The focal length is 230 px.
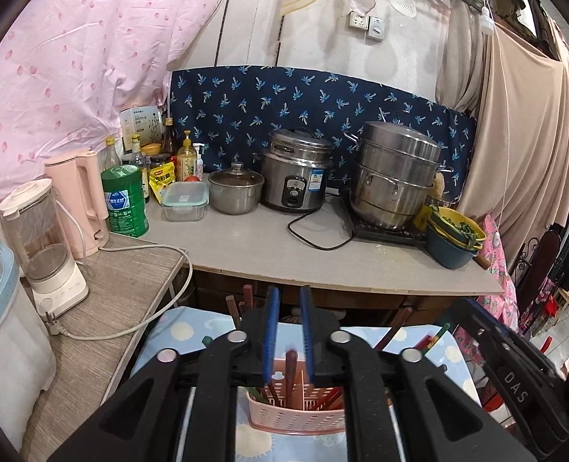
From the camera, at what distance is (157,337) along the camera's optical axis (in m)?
0.362

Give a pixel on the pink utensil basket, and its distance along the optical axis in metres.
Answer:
(296,417), 0.198 metres

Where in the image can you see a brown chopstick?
[290, 368]

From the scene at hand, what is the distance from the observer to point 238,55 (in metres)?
0.823

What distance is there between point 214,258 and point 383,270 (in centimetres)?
44.5

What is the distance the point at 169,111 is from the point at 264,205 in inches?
25.89

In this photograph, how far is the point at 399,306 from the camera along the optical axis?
29.25 inches

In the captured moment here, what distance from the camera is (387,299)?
2.291 feet

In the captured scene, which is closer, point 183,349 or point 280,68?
point 183,349

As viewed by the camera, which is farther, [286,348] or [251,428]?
[286,348]

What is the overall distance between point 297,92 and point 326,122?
0.569ft

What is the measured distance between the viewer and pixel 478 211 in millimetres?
837

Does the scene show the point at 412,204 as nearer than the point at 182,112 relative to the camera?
Yes

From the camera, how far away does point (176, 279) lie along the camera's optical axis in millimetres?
519

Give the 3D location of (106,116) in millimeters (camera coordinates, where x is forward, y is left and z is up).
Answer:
(537, 605, 386)

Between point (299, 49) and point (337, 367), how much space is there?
1.135m

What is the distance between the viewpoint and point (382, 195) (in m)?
0.646

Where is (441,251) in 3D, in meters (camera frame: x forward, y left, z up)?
(0.631, -0.513, -0.068)

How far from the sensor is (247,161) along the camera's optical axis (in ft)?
3.320
